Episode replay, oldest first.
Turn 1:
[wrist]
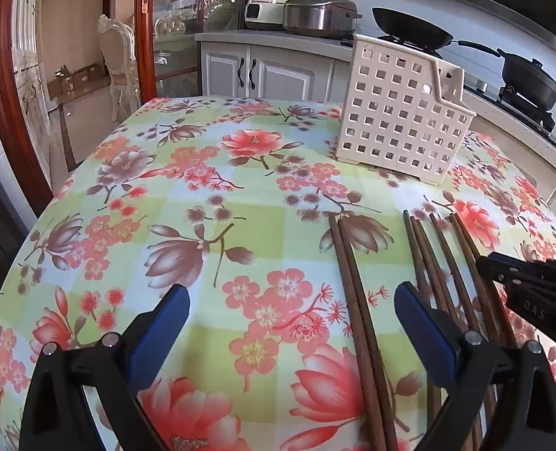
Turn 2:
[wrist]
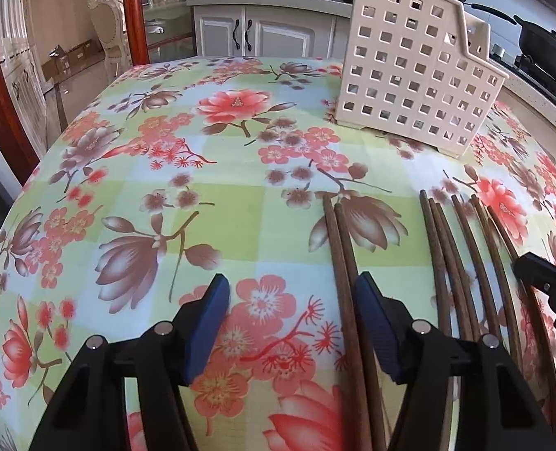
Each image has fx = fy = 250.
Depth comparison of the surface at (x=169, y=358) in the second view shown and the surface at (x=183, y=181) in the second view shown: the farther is the surface at (x=183, y=181) in the second view shown.
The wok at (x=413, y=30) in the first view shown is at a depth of 53.9 centimeters.
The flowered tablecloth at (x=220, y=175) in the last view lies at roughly 17.8 centimeters from the camera.
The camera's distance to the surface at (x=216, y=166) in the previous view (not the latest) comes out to 26.6 centimeters.
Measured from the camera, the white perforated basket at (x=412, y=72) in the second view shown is 15.7 centimeters away.
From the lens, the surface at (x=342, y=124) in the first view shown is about 25.2 centimeters away.
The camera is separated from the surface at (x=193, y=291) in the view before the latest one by 16.5 centimeters.
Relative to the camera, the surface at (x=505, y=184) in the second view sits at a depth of 19.2 centimeters.
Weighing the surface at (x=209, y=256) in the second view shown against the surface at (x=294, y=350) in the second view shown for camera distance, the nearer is the surface at (x=294, y=350) in the second view shown.
